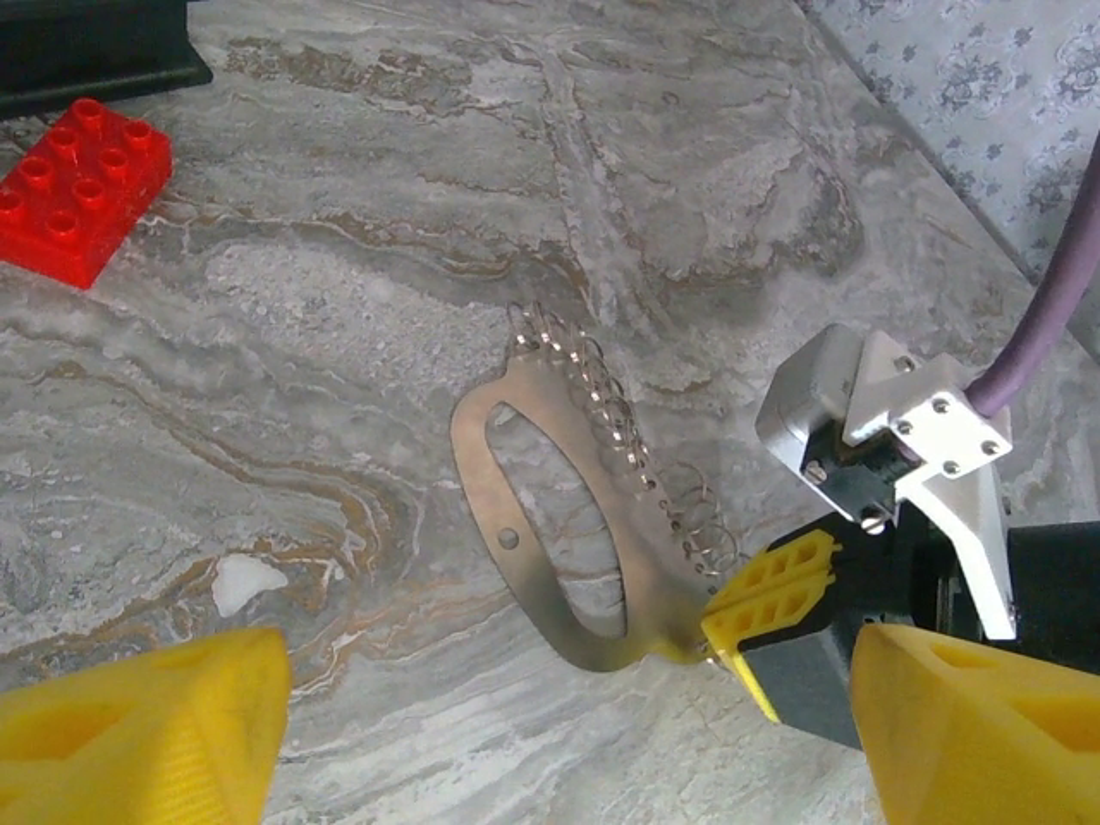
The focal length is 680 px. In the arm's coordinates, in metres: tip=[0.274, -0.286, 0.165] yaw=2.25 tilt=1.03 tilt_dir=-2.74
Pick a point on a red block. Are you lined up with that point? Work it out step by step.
Red block: pixel (90, 179)
Going straight down, the gripper lands at: (376, 743)
Error right in the picture ≈ -0.125 m
Error up in the picture ≈ 0.165 m
Picture right, in the arm's axes = (cos(yaw), sin(yaw)) = (cos(2.25), sin(2.25)) = (-0.628, 0.778)
Picture up, in the arm's axes = (-sin(yaw), cos(yaw)) = (-0.778, -0.628)
Move = error right × picture right + error up × picture up = -0.125 × (-0.628, 0.778) + 0.165 × (-0.778, -0.628) = (-0.050, -0.201) m
Target = tip + move = (0.274, -0.286) + (-0.050, -0.201) = (0.224, -0.487) m
Length of the move = √((-0.050)² + (-0.201)²) = 0.207 m
Lined up (within 0.02 m)? 0.207 ≥ 0.02, so no
